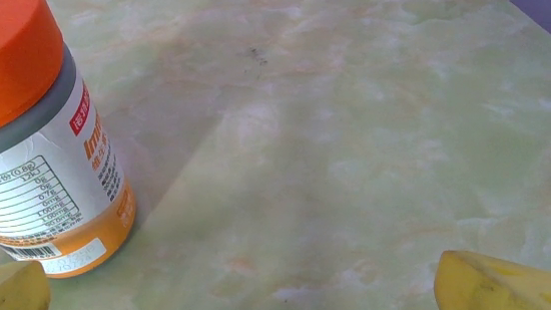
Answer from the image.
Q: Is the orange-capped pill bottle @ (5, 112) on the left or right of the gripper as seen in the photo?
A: left
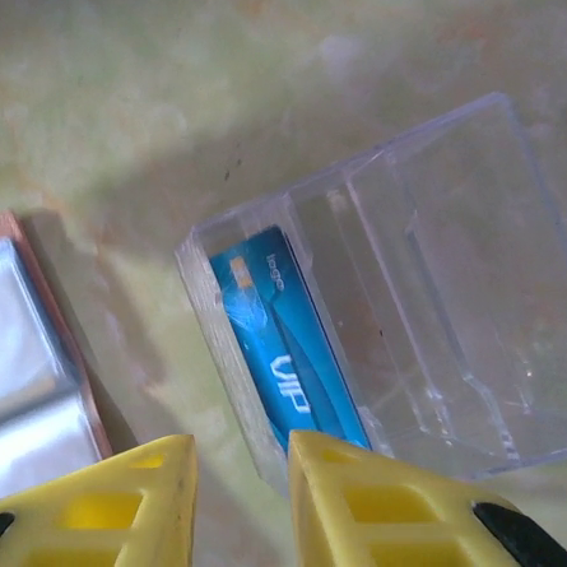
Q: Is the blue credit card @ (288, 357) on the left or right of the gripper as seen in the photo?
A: right
